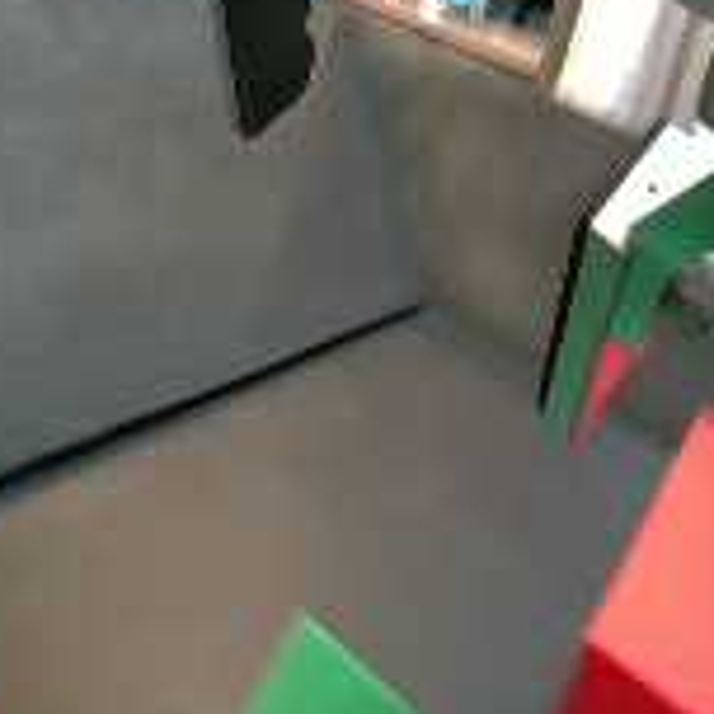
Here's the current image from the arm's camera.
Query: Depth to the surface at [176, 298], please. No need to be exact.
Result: 40 cm
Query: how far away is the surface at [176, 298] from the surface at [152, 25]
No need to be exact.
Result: 14 cm
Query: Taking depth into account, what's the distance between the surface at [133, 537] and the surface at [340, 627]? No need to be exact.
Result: 9 cm
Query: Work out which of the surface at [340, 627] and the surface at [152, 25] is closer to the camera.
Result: The surface at [340, 627]
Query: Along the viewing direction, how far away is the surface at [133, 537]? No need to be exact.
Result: 30 cm
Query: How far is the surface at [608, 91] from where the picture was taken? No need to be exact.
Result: 59 cm
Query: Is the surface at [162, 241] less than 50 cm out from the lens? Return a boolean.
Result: True
